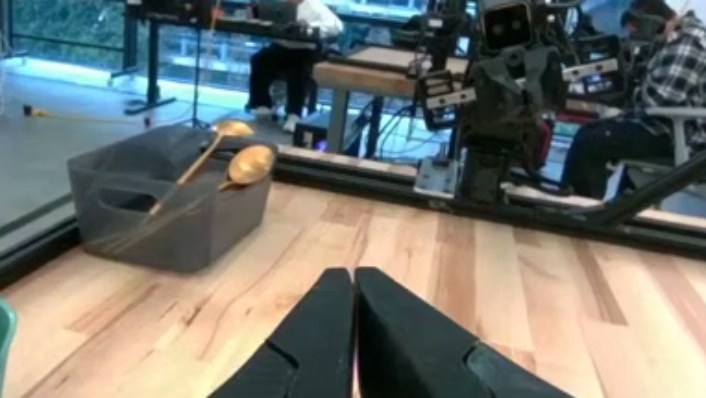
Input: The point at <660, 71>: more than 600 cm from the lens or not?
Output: No
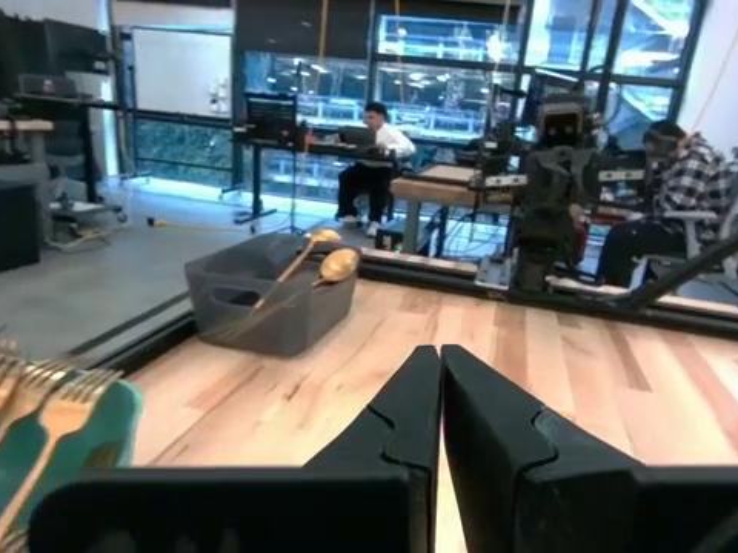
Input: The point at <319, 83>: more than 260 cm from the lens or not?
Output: Yes
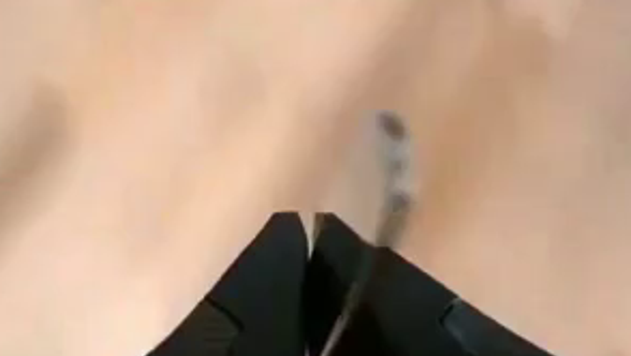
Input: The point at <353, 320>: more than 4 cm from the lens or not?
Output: Yes
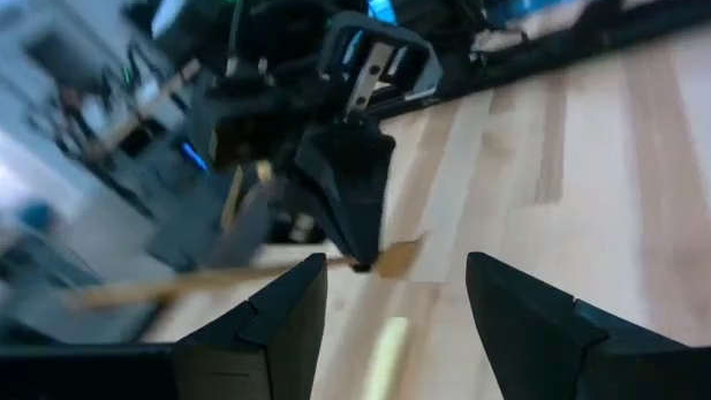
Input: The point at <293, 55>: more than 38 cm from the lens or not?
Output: No
